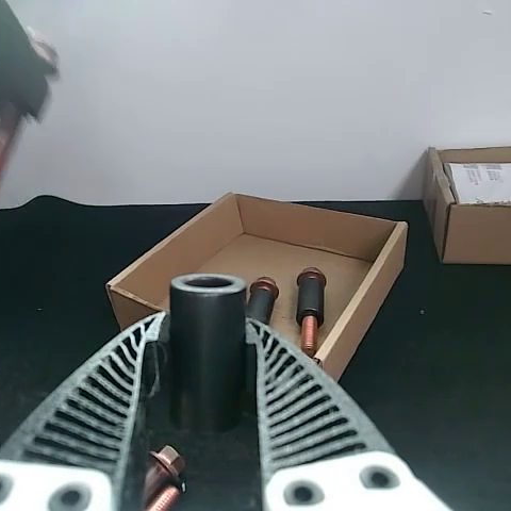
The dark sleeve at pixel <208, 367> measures 0.019 m across.
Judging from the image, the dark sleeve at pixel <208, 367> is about 0.040 m long.
